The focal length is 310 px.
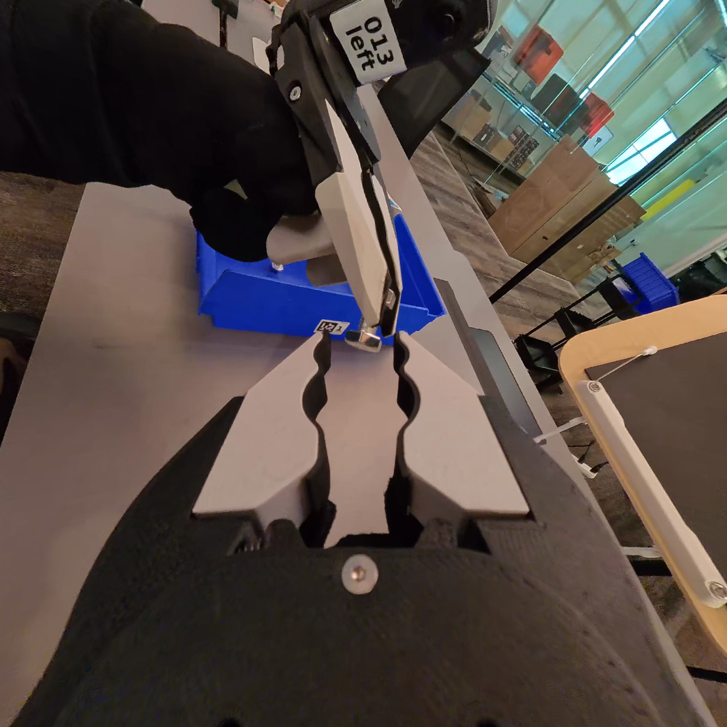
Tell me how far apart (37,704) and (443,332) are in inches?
23.07

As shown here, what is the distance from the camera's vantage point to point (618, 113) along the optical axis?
14.179ft

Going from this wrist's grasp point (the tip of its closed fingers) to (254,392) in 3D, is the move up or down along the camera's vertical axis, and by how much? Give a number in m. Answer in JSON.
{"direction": "down", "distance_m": 0.024}

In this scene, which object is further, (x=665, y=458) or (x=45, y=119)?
(x=665, y=458)

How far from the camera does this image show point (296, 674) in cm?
4.0

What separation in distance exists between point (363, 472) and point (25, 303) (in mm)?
1145

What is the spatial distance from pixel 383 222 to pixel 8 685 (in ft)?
1.087

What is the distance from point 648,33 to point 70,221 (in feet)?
21.528

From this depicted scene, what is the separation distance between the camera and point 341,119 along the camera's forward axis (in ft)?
0.503

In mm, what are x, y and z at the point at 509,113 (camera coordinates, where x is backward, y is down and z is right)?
(-4383, -3600, 2103)

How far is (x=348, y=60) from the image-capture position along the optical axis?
0.176 metres

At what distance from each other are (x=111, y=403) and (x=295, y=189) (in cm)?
24.7

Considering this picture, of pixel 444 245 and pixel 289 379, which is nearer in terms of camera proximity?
pixel 289 379

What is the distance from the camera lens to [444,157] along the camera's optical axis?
13.124ft

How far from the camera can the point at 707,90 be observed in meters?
3.878

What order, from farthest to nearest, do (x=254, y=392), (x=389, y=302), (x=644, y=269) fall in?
(x=644, y=269), (x=389, y=302), (x=254, y=392)

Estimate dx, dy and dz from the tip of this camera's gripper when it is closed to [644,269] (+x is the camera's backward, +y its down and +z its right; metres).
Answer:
(-1.414, -0.466, 1.443)

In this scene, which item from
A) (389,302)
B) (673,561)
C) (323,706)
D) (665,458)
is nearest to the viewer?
(323,706)

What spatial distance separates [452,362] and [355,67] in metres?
0.438

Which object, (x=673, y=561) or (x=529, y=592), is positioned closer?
(x=529, y=592)

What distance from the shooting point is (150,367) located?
0.292 metres

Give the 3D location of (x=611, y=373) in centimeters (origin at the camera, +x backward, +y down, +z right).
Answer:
(-35.9, 1.2, 29.2)

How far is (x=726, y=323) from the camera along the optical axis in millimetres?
353

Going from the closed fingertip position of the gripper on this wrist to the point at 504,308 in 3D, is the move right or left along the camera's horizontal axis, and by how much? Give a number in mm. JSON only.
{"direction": "right", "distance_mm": 1156}

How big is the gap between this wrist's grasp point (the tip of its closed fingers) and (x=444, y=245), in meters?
0.755

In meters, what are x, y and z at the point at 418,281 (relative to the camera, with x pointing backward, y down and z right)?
(-0.458, -0.122, 0.083)

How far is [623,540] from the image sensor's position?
168.5 cm
